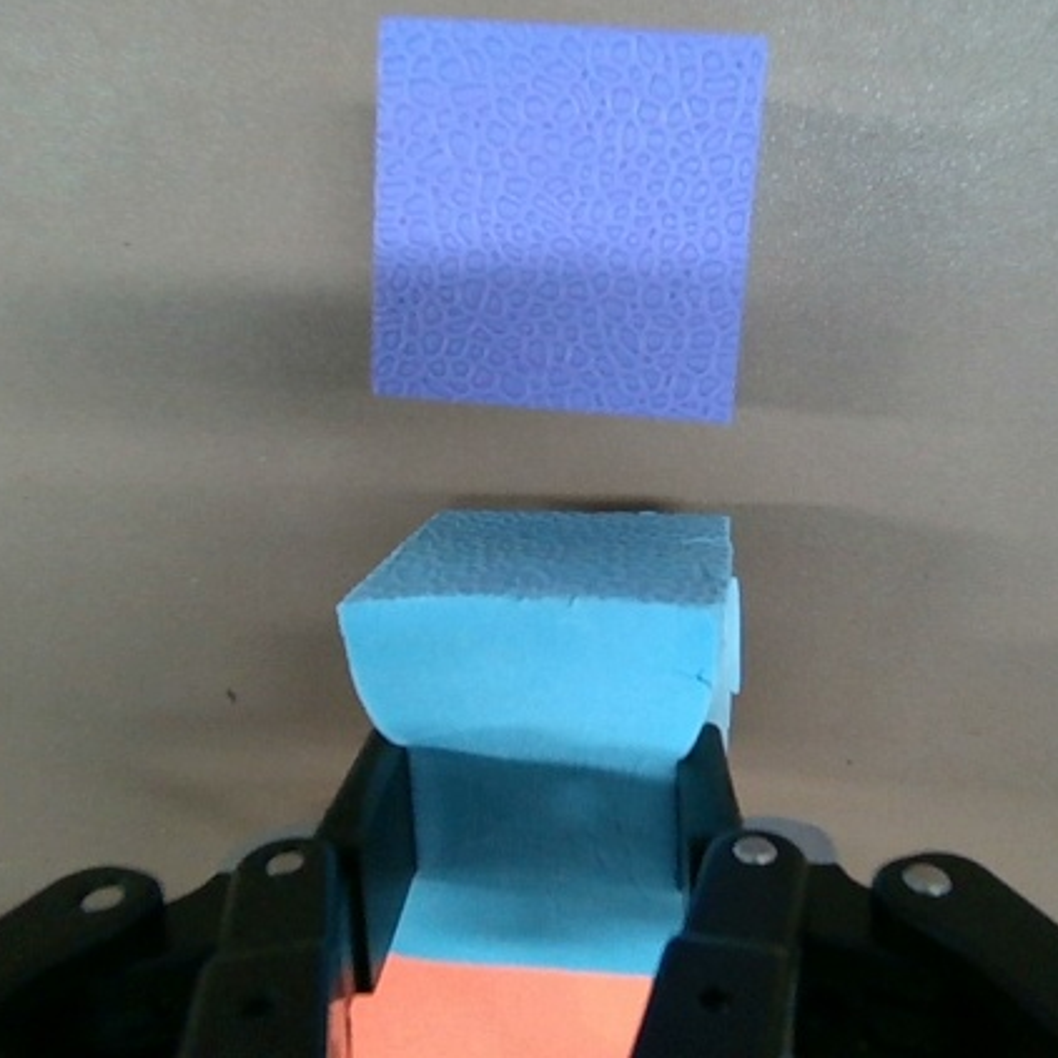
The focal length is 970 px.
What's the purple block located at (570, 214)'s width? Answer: ~5.8 centimetres
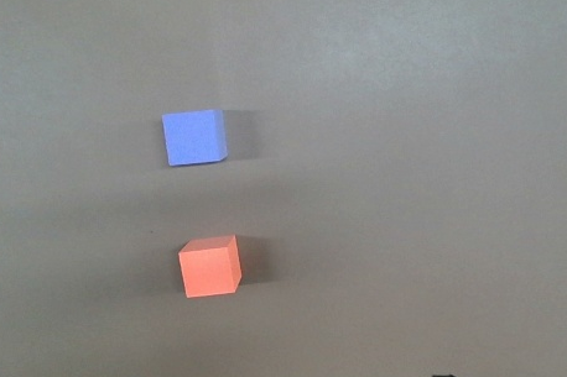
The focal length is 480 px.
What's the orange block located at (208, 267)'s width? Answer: ~7.1 centimetres
